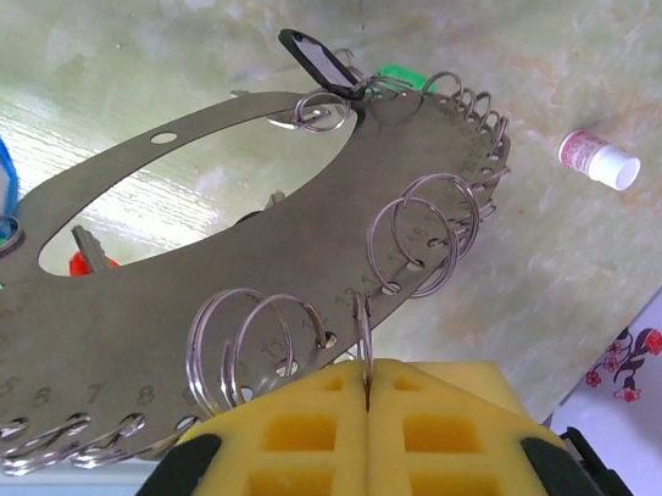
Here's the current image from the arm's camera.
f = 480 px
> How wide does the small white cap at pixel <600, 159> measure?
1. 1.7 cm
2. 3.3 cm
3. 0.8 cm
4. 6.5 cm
2. 3.3 cm
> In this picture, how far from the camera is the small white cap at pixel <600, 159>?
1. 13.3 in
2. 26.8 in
1. 13.3 in
